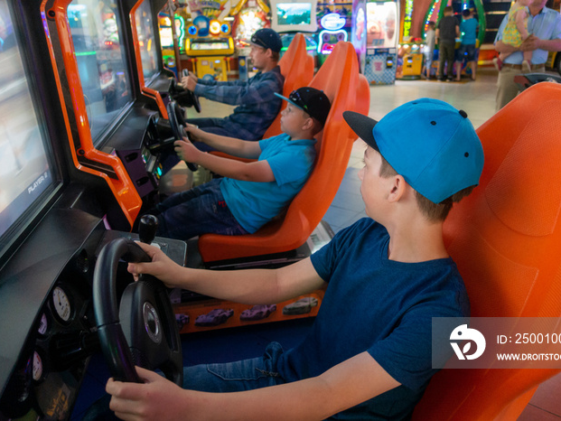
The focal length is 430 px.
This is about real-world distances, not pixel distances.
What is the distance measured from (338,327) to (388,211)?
1.02 ft

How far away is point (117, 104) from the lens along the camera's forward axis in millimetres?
2624

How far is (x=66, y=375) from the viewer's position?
0.92 meters

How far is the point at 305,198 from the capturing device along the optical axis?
196cm

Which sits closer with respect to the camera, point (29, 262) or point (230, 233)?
point (29, 262)

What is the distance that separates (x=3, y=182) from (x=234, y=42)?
8.37 meters

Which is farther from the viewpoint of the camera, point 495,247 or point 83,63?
point 83,63

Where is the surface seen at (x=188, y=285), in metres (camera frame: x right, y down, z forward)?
(-0.24, 0.19, 1.10)

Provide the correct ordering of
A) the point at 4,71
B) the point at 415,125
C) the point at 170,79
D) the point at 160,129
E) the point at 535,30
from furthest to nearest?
the point at 170,79 → the point at 535,30 → the point at 160,129 → the point at 4,71 → the point at 415,125

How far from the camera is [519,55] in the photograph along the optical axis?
338 centimetres

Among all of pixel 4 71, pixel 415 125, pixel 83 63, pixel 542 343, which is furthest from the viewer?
pixel 83 63

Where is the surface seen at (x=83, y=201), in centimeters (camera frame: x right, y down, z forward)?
(-65, -3, 141)

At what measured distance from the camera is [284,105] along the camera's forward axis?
132 inches

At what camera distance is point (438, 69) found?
991 centimetres

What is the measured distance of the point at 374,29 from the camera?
9.46 m

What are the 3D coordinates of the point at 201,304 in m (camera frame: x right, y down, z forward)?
(-0.36, 0.43, 1.97)

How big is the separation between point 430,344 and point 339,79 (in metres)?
1.55

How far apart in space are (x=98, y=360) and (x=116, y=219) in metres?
0.74

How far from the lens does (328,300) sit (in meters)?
1.09

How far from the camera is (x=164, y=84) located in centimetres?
389

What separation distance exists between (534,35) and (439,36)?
6.84 metres

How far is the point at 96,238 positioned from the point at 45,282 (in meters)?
0.26

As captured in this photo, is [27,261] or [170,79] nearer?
[27,261]
